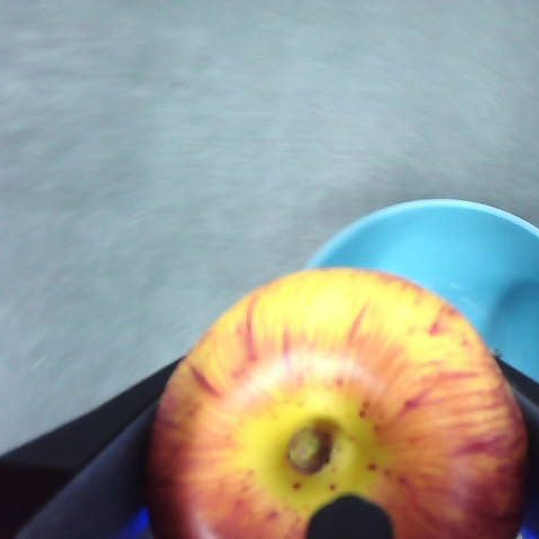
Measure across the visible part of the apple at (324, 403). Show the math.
True size ~ 6.6 cm
Opposite edges: (158, 403), (517, 403)
Apparent size = 517 - 158 = 359 px
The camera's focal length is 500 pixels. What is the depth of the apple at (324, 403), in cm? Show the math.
Distance from the camera = focal length * true size / apparent size = 500 * 6.6 / 359 = 9.2 cm
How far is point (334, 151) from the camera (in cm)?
27.2
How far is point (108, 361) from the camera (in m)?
0.26
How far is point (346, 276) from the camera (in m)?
0.10
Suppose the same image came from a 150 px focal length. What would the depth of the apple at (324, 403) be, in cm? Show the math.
Distance from the camera = focal length * true size / apparent size = 150 * 6.6 / 359 = 2.8 cm
